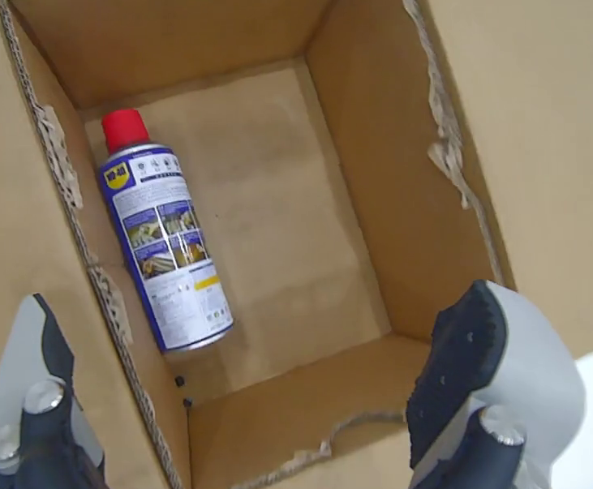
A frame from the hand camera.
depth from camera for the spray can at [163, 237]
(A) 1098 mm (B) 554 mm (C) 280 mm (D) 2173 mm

C

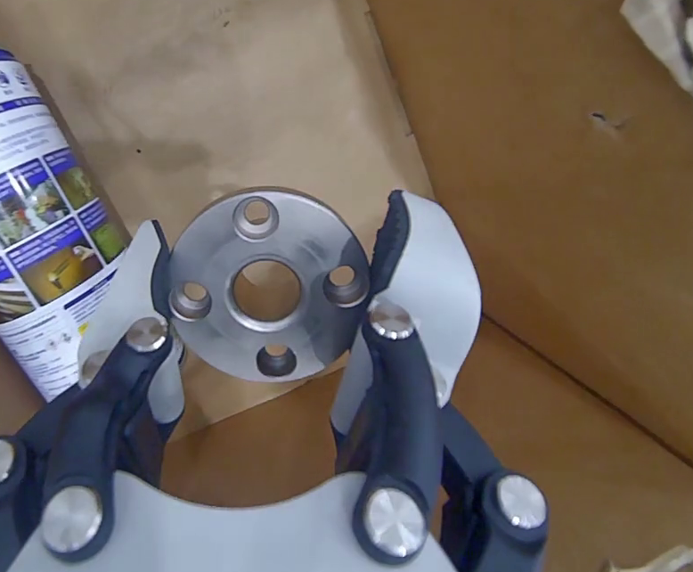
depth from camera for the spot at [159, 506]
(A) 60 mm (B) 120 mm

A

